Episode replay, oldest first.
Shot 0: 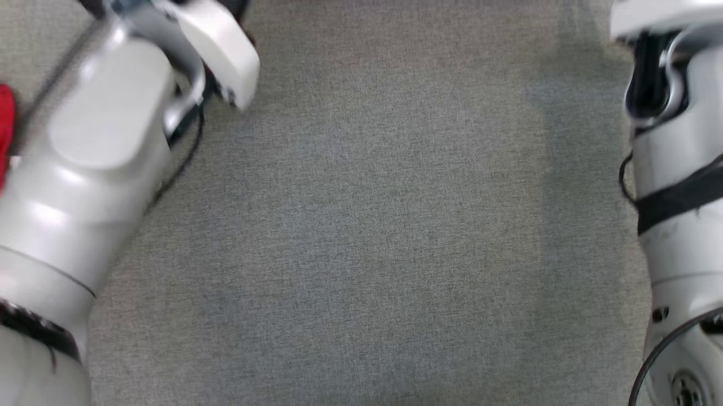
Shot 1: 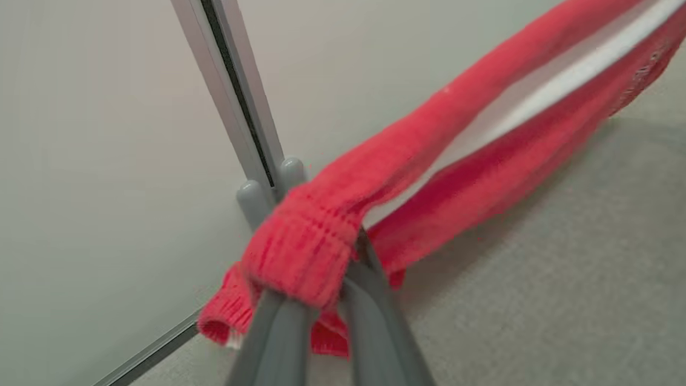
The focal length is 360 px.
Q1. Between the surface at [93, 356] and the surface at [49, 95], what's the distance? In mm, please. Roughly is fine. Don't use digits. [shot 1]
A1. three hundred forty-two millimetres

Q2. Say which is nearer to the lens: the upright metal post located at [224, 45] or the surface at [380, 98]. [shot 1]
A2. the upright metal post located at [224, 45]

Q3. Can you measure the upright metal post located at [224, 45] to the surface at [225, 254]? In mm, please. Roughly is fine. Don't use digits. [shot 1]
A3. two hundred ninety-two millimetres

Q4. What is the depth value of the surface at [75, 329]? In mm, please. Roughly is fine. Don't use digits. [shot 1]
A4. four hundred thirty-two millimetres

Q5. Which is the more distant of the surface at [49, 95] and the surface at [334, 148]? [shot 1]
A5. the surface at [334, 148]

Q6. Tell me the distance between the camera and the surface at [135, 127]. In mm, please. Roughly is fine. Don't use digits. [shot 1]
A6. three hundred eighty millimetres

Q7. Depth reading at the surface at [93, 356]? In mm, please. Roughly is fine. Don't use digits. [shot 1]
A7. four hundred sixty-four millimetres

